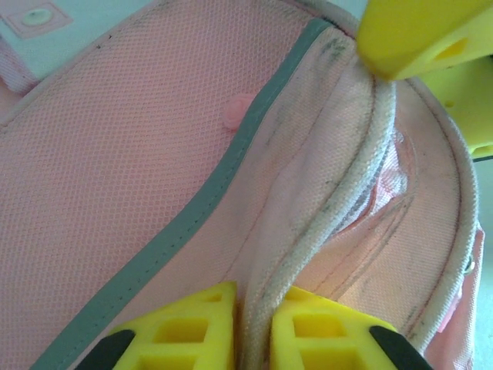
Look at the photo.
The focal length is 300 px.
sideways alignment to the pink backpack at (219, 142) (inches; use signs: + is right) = -0.5
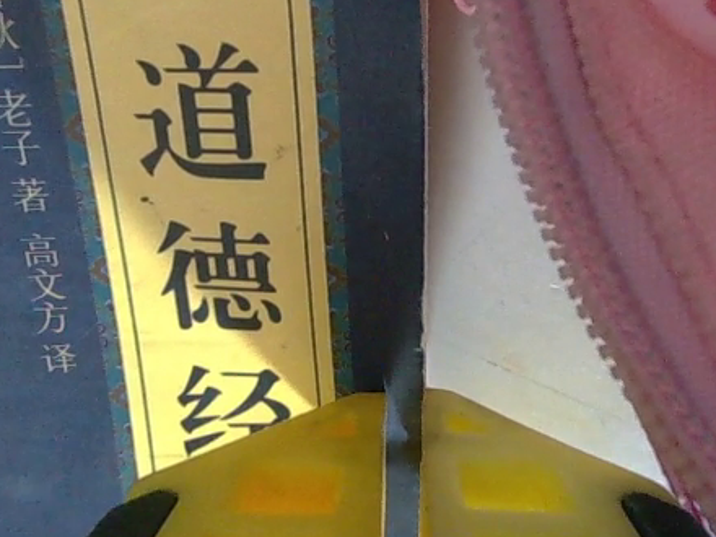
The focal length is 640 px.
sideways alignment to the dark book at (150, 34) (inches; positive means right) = -1.1
